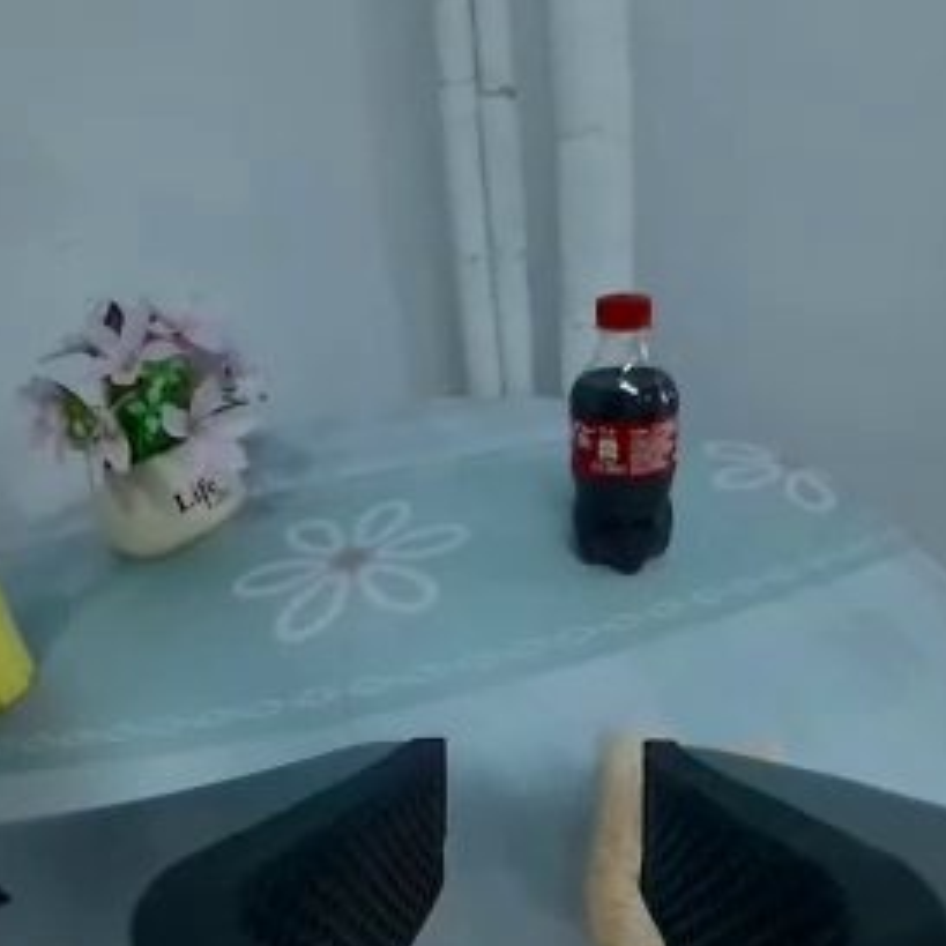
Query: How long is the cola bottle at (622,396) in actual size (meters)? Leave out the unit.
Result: 0.156
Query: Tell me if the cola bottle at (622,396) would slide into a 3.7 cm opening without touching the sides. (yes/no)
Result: no
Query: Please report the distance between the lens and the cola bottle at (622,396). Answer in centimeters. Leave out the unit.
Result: 26.8
